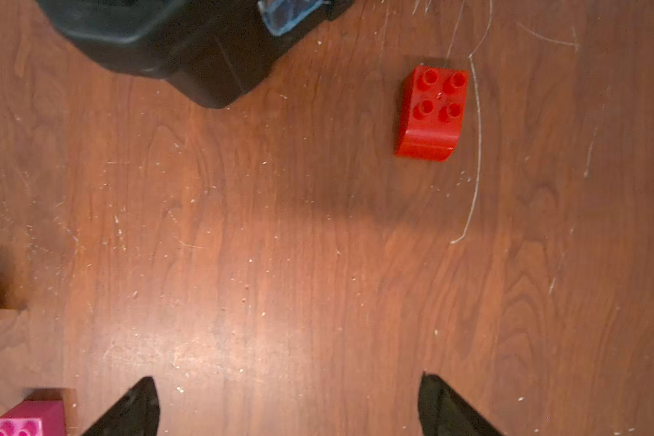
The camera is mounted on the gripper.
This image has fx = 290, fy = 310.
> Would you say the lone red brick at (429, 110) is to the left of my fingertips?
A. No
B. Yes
A
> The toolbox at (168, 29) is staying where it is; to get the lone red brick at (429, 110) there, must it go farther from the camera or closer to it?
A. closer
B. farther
A
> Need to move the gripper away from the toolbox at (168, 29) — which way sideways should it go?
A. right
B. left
A
